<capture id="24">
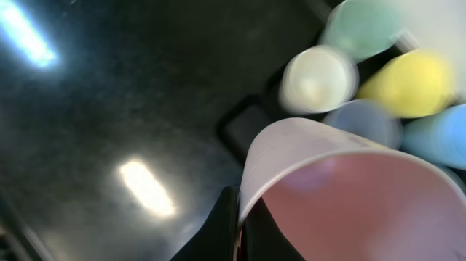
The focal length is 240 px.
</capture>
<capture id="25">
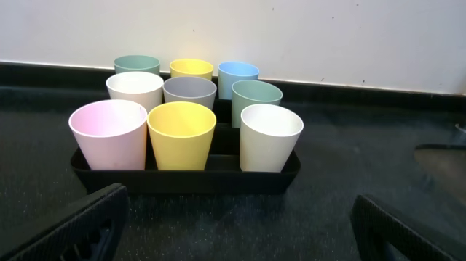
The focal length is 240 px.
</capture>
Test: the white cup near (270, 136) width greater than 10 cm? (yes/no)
No
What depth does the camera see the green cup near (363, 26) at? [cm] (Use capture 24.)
27.3 cm.
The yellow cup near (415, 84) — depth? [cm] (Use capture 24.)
Approximately 26.9 cm.
